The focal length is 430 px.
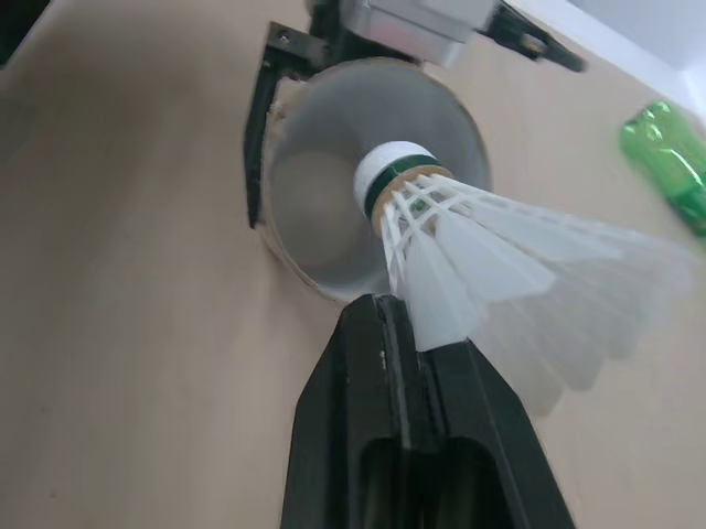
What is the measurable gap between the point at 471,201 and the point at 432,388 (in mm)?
51

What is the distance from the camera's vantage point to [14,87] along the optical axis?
223 mm

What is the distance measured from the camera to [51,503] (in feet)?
0.515

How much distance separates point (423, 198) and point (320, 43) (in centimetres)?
10.5

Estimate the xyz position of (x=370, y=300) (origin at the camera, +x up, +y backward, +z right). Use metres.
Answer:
(-0.006, -0.075, 0.003)

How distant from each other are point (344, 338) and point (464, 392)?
2.0 cm

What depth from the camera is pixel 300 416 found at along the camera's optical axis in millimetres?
61

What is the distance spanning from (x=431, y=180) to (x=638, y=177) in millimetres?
485

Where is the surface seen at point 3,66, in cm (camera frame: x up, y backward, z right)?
(10.5, -22.3, -18.4)

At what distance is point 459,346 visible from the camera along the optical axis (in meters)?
0.067

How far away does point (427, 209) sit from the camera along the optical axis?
10.4 cm

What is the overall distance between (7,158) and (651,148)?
1.896 ft

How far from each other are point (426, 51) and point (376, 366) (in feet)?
0.417

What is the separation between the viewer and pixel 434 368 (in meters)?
0.065

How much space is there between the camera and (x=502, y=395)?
0.062m

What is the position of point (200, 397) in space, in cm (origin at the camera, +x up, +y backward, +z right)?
(-5.9, -19.3, -7.0)

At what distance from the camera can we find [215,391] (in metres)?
0.197

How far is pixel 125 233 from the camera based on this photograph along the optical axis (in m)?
0.213
